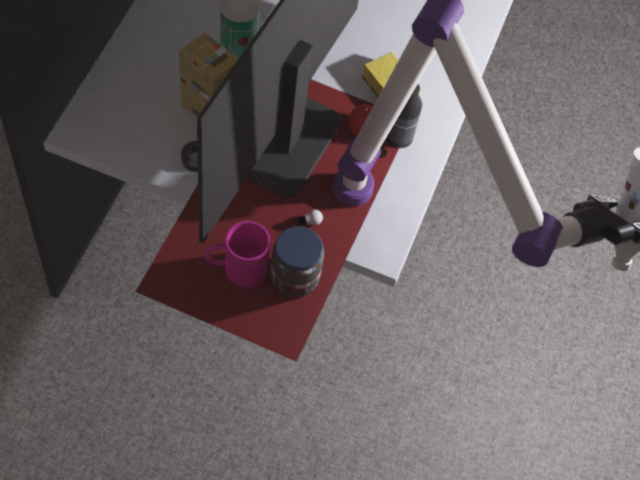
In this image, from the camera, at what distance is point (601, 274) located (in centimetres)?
292.7

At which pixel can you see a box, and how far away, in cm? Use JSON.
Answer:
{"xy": [202, 71], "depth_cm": 205.5}

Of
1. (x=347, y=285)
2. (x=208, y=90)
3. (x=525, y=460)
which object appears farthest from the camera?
(x=347, y=285)

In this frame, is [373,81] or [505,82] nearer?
[373,81]

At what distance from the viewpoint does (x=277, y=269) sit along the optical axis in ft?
6.477

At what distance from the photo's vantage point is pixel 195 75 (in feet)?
6.845

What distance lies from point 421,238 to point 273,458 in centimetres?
70.0

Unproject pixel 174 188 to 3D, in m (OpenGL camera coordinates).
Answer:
(-0.271, 0.096, -2.125)

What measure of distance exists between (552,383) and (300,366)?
61.4cm

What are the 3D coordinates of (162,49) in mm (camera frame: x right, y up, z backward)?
(-315, 380, -2278)

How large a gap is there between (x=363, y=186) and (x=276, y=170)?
169mm

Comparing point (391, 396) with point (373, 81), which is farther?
point (391, 396)

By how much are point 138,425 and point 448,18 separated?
1.380 metres

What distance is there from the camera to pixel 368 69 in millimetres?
2246

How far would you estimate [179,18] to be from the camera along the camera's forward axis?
2.319 meters

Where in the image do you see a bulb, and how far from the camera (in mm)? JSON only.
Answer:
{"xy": [310, 218], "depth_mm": 2091}

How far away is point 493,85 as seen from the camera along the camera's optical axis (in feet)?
10.470

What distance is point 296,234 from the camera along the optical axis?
6.468ft

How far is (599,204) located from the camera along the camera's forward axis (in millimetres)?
1787
